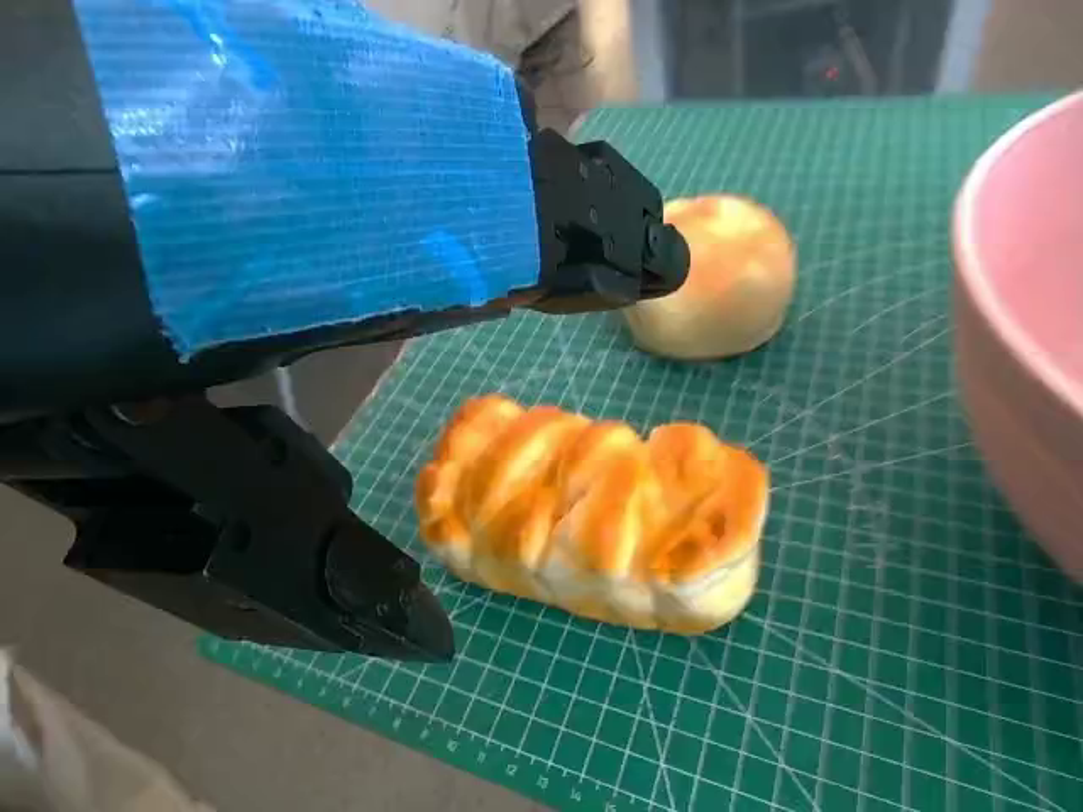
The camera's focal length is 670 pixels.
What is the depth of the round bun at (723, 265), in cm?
27.4
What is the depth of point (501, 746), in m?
0.186
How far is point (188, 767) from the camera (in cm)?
19.9
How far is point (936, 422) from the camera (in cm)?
23.4
